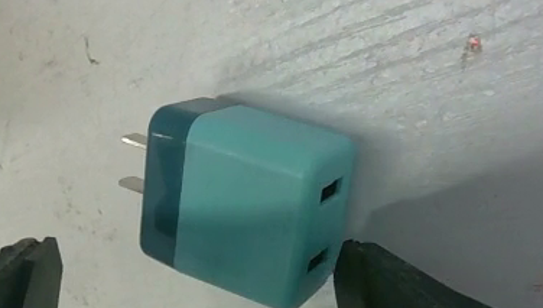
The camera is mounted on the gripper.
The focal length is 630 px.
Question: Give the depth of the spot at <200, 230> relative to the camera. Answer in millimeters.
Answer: around 149 mm

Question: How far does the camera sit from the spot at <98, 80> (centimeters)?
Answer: around 19.1 cm

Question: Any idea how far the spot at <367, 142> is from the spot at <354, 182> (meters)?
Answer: around 0.011 m

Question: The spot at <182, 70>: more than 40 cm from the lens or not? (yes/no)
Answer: no

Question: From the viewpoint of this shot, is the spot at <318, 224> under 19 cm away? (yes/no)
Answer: yes

